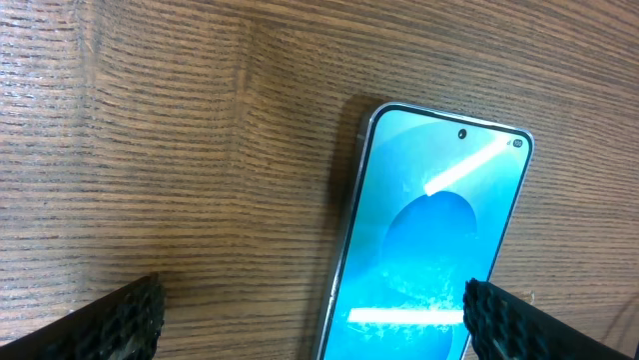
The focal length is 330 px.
Query: My hand camera: how far up or down to the phone at (442, 165) from my aim? Use a full sentence.
Result: In the wrist camera image, the vertical offset of the phone at (442, 165) from the gripper's pointing line is 2.8 centimetres up.
Query: Would lining up on the phone at (442, 165) mean heading right? Yes or no?
Result: yes
Query: What distance along the pointing axis separates the jaws from the phone at (442, 165)? Use a full sentence.
Result: The forward offset of the phone at (442, 165) from the gripper's fingertips along the gripper's axis is 3.1 centimetres.
